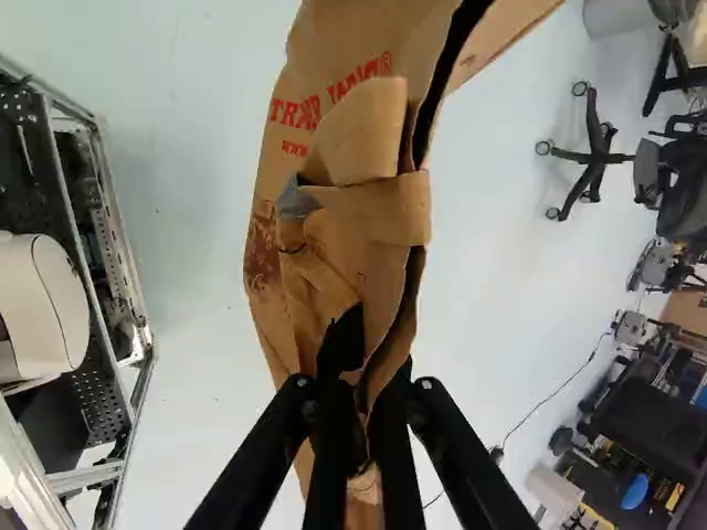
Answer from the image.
### distance camera pixel [608, 243]
Approximately 2.08 m.

### Depth check: is pixel [83, 94] in front of pixel [540, 92] from the camera's point of view? Return a boolean.
True

### whats closer to the camera pixel [225, 248] or pixel [481, 159]
Pixel [225, 248].

